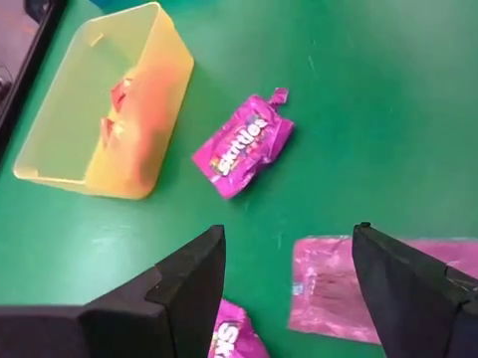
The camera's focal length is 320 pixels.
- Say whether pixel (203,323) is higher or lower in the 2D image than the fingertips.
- Lower
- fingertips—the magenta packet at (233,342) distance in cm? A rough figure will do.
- 13 cm
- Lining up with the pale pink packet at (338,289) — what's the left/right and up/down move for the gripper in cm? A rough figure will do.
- Right by 4 cm; down by 8 cm
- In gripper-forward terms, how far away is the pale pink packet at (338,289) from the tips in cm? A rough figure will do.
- 7 cm
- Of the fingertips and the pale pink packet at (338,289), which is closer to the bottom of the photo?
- The pale pink packet at (338,289)
